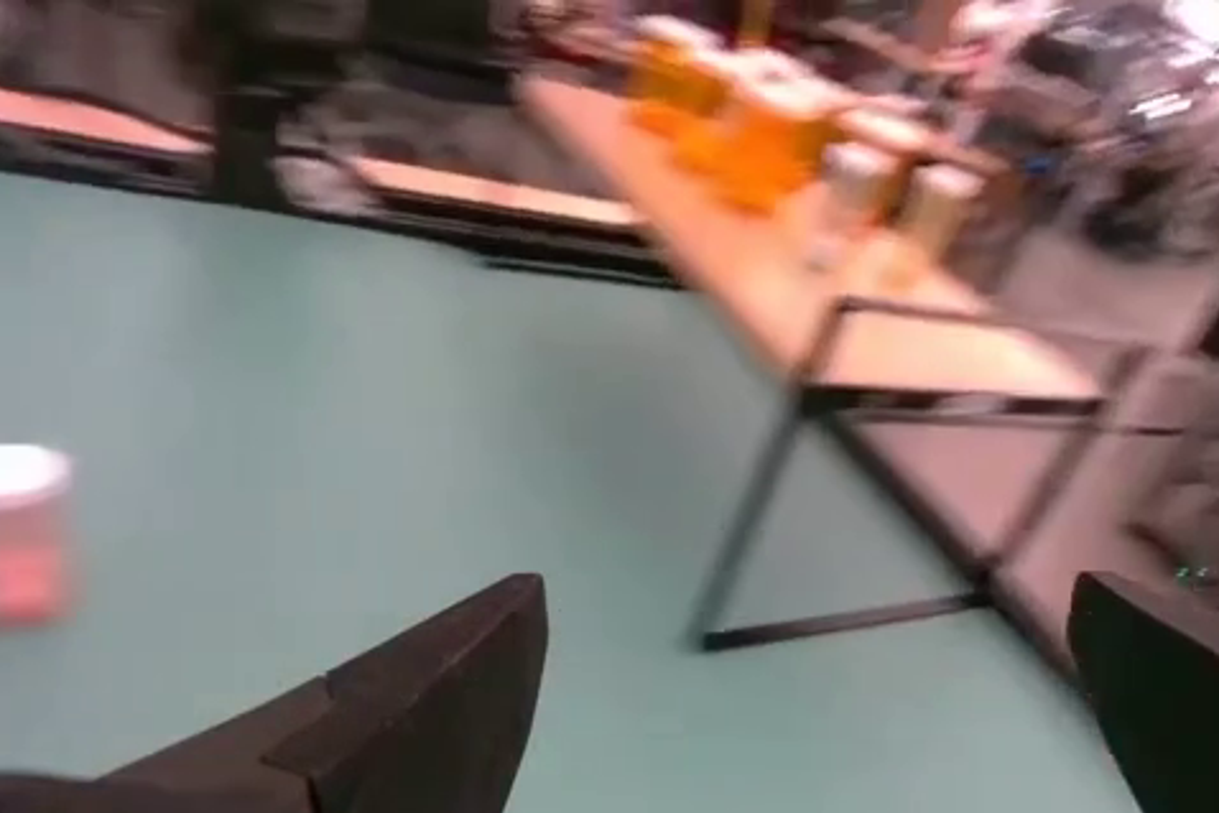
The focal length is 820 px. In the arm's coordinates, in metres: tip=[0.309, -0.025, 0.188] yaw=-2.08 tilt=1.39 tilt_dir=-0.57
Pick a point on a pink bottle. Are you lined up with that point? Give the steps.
Pink bottle: at (3, 533)
Spot straight below the gripper: below the picture
Error right in the picture ≈ -0.199 m
Error up in the picture ≈ 0.123 m
Picture right, in the arm's axes = (cos(yaw), sin(yaw)) = (cos(-2.08), sin(-2.08)) = (-0.487, -0.873)
Picture up, in the arm's axes = (-sin(yaw), cos(yaw)) = (0.873, -0.487)
Move = error right × picture right + error up × picture up = -0.199 × (-0.487, -0.873) + 0.123 × (0.873, -0.487) = (0.204, 0.114) m
Target = tip + move = (0.309, -0.025) + (0.204, 0.114) = (0.513, 0.089) m
Distance to move = √(0.204² + 0.114²) = 0.234 m
Lined up (within 0.02 m)? 0.234 ≥ 0.02, so no
